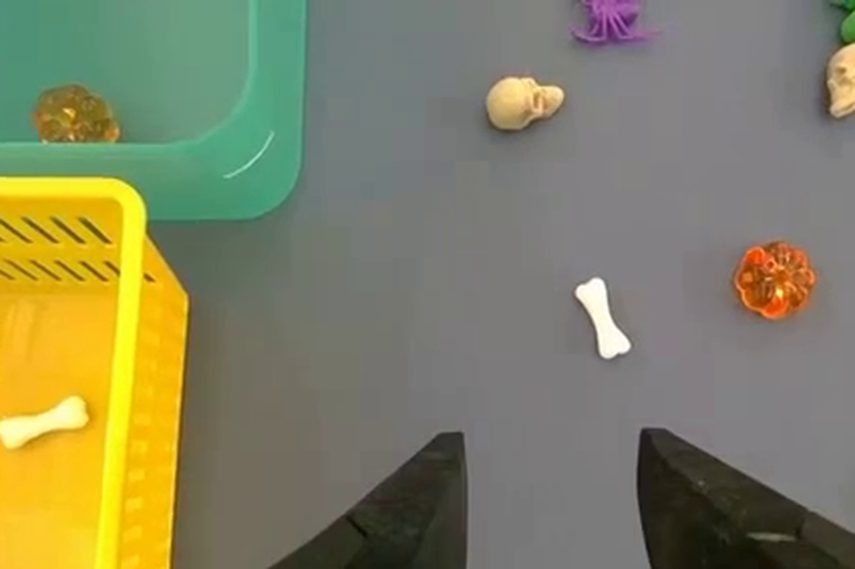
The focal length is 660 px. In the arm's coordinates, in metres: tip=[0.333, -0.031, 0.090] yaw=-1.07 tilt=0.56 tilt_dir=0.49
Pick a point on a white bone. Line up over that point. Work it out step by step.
White bone: pixel (602, 318)
Spot straight below the gripper: (517, 481)
Error right in the picture ≈ 0.026 m
Error up in the picture ≈ 0.050 m
Picture right, in the arm's axes = (cos(yaw), sin(yaw)) = (cos(-1.07), sin(-1.07)) = (0.480, -0.877)
Picture up, in the arm's axes = (-sin(yaw), cos(yaw)) = (0.877, 0.480)
Move = error right × picture right + error up × picture up = 0.026 × (0.480, -0.877) + 0.050 × (0.877, 0.480) = (0.056, 0.001) m
Target = tip + move = (0.333, -0.031) + (0.056, 0.001) = (0.389, -0.030) m
Distance to move = √(0.056² + 0.001²) = 0.056 m
Lined up before the move (within 0.02 m)? 0.056 ≥ 0.02, so no
